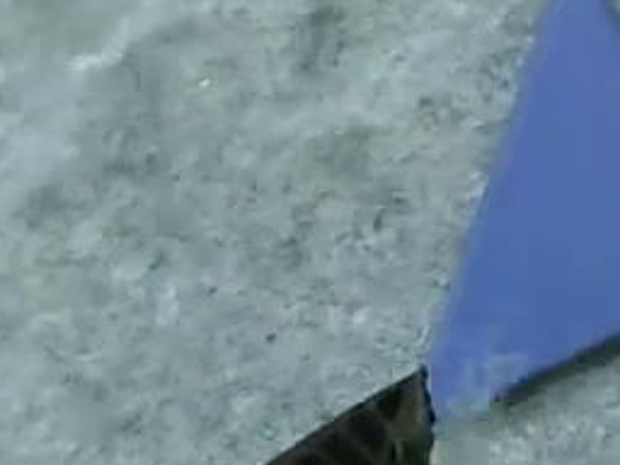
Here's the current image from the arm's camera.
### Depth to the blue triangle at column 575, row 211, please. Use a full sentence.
The distance from the camera to the blue triangle at column 575, row 211 is 5 inches.

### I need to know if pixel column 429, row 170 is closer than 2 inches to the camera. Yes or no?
no

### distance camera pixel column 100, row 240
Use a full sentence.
The camera's distance to pixel column 100, row 240 comes out to 6 inches.

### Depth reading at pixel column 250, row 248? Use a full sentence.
The distance between the lens and pixel column 250, row 248 is 6 inches.

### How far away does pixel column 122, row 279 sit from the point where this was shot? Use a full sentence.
The camera sees pixel column 122, row 279 at a depth of 6 inches.

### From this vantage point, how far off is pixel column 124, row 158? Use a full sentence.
The range from the camera to pixel column 124, row 158 is 6 inches.

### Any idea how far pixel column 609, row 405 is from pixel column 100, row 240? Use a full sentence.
From pixel column 609, row 405 to pixel column 100, row 240 it is 3 inches.

